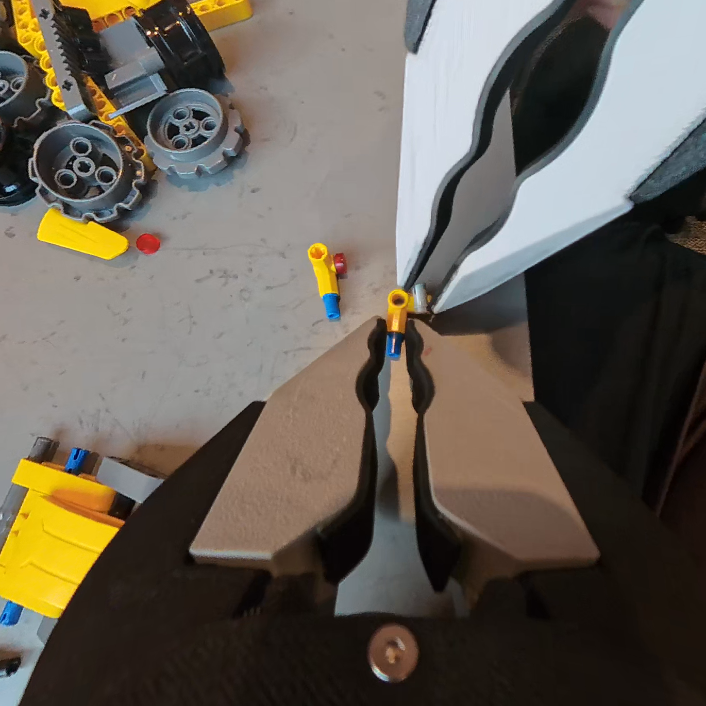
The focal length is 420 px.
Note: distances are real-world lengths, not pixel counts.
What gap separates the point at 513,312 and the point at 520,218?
5.1 centimetres

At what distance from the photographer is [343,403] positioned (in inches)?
3.73

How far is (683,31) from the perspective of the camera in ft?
0.242

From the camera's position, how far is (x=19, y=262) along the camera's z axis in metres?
0.187

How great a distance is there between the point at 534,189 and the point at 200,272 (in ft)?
0.421

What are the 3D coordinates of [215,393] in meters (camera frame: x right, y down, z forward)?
(-0.049, 0.015, 0.159)

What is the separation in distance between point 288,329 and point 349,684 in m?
0.126

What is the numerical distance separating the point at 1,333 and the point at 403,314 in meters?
0.158

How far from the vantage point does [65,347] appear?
174 mm

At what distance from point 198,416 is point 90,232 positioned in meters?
0.086

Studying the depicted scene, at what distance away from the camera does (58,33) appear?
18.8 cm

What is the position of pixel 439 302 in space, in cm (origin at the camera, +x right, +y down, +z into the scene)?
(3.0, -1.6, 13.5)

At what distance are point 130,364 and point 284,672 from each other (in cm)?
14.4

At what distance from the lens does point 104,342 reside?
0.563 feet

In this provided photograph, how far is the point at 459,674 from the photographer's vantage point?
46mm

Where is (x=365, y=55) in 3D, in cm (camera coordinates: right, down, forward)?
(0.8, -13.3, 19.0)

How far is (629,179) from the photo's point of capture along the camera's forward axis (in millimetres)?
89

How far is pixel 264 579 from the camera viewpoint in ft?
0.207
